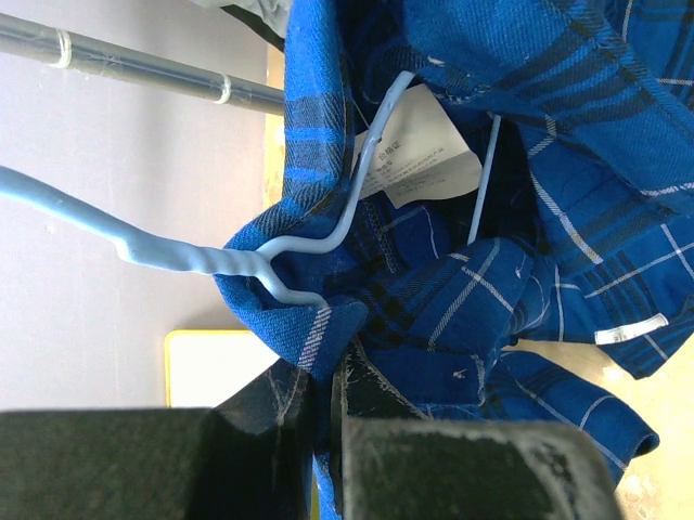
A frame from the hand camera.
Relative to the camera, the spot at pixel (163,284) sits at a depth of 59.7cm.
The actual distance between the spot at pixel (381,36) and the spot at pixel (38,98) is close to 51.9cm.
The spot at pixel (301,438) and the spot at pixel (163,284) sit about 58.4cm from each other.
Of the spot at pixel (267,282) and the spot at pixel (247,114), the shallower in depth is the spot at pixel (267,282).
The spot at pixel (301,438) has a depth from the camera of 7.4cm.
Between the spot at pixel (38,98) and the spot at pixel (381,36), the one lying at greater depth is the spot at pixel (38,98).
